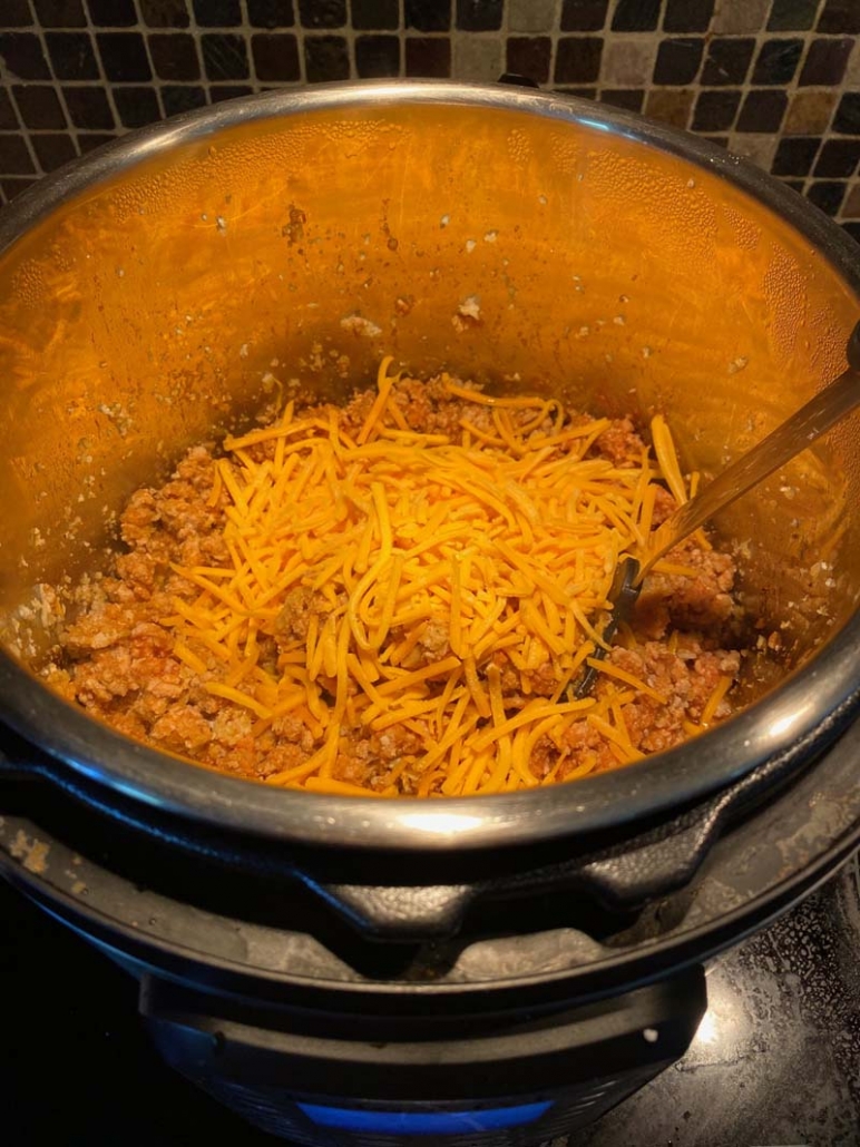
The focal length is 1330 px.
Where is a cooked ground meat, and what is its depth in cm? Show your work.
Pixel: (304, 611)
Edges: (64, 635), (734, 623)
Apparent size = sqrt((734 - 64)^2 + (635 - 623)^2) = 670 px
Physical size: about 19.8 cm
Depth = focal length * physical size / apparent size = 1330 * 19.8 / 670 = 39.3 cm
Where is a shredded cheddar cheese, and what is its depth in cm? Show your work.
Pixel: (426, 587)
Edges: (168, 619), (692, 569)
Apparent size = sqrt((692 - 168)^2 + (619 - 569)^2) = 526 px
Physical size: about 15.7 cm
Depth = focal length * physical size / apparent size = 1330 * 15.7 / 526 = 39.7 cm
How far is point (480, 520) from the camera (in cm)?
41.3
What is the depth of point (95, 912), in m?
0.289
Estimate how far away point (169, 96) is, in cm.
49.8
